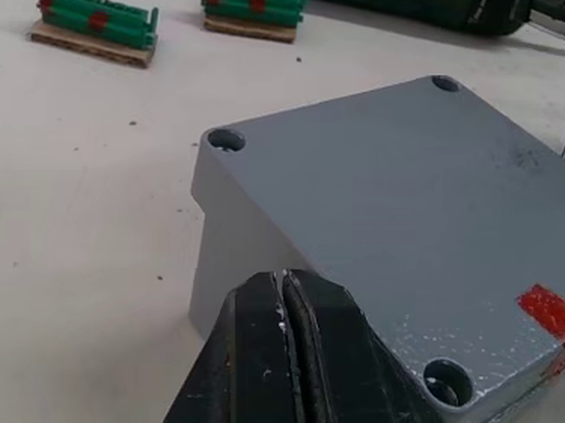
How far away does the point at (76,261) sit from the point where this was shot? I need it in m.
about 0.154 m

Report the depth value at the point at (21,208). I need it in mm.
about 162 mm

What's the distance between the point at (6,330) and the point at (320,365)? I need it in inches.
about 3.7 in

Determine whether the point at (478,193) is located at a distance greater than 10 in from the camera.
no

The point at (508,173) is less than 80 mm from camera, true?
no

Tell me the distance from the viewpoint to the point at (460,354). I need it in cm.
about 9.5 cm

